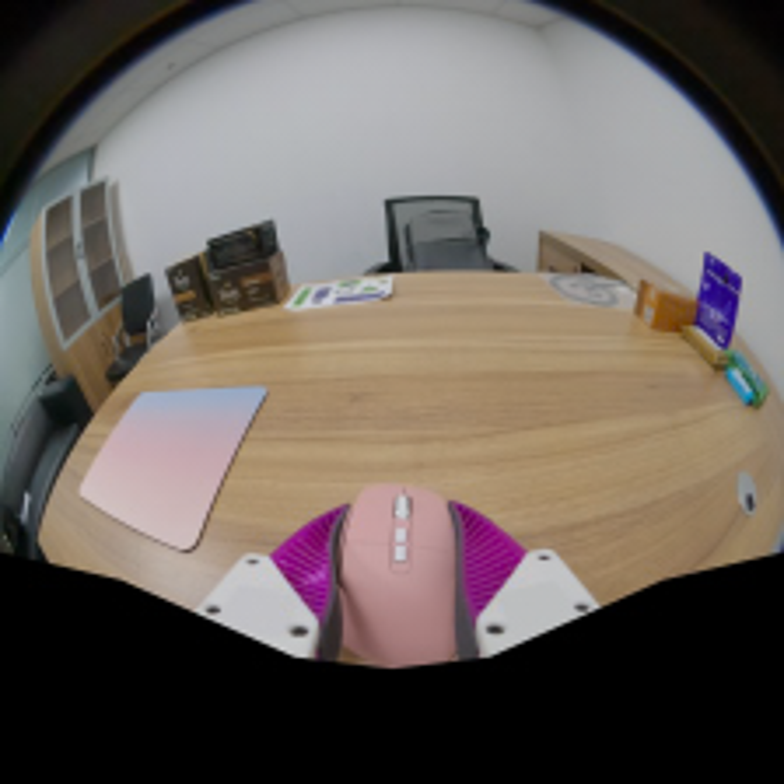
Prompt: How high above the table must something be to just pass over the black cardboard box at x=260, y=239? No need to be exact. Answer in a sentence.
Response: It reaches 165 millimetres.

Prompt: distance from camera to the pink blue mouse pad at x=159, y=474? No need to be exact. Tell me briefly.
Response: 234 millimetres, roughly.

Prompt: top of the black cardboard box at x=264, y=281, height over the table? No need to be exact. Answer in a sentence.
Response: It reaches 86 millimetres.

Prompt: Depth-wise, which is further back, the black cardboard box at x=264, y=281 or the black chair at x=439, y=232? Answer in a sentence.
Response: The black chair lies farther out.

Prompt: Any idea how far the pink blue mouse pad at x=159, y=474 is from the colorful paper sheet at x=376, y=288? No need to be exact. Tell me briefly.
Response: 473 millimetres or so.

